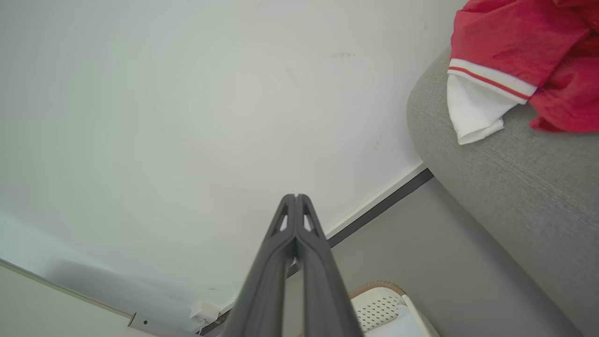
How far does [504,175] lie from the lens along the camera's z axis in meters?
0.214

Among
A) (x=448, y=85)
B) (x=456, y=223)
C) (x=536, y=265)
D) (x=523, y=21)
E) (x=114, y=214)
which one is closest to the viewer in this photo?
(x=523, y=21)

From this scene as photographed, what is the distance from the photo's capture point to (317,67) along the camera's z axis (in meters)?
0.497

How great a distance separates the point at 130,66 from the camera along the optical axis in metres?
0.481

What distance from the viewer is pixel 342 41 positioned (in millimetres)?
471

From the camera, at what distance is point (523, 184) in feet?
0.639

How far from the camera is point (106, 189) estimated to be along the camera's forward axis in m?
0.652

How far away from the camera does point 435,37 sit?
1.532 ft

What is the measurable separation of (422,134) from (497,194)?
0.162m

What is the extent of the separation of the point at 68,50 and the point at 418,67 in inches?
29.79

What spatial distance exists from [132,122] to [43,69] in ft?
0.666

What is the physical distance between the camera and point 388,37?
46.8 cm

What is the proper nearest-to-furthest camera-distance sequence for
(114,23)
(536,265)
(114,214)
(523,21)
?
(523,21), (536,265), (114,23), (114,214)

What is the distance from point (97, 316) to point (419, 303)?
3.150 ft

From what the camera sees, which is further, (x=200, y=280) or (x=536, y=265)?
(x=200, y=280)

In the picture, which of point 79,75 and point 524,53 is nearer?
point 524,53

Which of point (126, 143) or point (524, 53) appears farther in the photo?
point (126, 143)

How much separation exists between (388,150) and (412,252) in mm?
273

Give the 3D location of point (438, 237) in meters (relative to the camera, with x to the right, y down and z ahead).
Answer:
(0.350, 0.126, 0.548)

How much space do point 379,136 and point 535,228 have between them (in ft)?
1.427

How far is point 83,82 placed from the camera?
1.619 feet

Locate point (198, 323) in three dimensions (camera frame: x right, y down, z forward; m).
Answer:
(-0.422, 0.597, 0.975)

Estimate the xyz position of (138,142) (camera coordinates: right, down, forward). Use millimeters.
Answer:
(-401, -111, 577)
